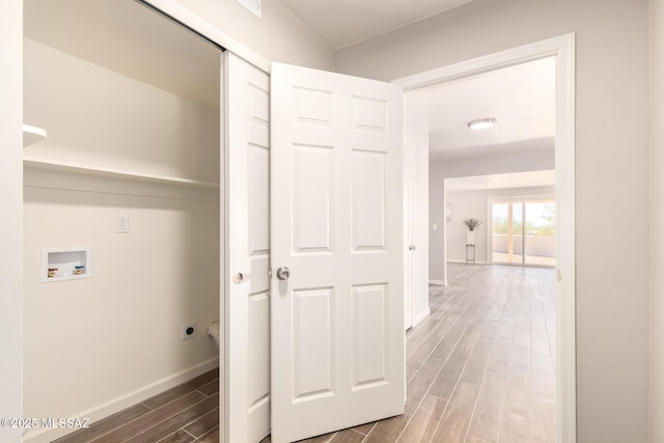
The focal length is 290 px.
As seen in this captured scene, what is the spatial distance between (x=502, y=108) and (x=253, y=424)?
160 inches

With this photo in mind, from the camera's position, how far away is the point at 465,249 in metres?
9.66

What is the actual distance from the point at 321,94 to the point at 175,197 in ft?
4.81

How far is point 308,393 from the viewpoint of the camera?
66.2 inches

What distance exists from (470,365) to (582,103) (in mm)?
2181

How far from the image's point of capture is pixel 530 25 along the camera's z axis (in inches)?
62.6

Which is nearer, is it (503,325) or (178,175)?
(178,175)

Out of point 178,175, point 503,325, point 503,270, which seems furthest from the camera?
point 503,270

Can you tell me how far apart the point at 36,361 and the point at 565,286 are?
2932mm

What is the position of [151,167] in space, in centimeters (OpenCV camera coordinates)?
(-139, -42, 222)

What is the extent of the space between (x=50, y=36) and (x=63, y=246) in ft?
3.92

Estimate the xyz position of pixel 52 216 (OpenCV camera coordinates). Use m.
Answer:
(-1.65, -0.03, 1.70)

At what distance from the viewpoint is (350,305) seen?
69.3 inches

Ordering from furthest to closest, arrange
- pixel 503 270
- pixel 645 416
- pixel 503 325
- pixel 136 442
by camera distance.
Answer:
pixel 503 270
pixel 503 325
pixel 136 442
pixel 645 416

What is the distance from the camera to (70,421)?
1.74 m

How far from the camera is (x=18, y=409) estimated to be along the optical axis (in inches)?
32.3

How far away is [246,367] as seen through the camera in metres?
1.55

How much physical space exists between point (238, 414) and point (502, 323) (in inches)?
135

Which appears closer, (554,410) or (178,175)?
(554,410)

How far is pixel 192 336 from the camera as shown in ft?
8.04

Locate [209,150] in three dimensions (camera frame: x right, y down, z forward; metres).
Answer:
(-1.12, -0.64, 2.62)

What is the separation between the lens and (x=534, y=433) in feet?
5.63

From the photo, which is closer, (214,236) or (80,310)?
(80,310)
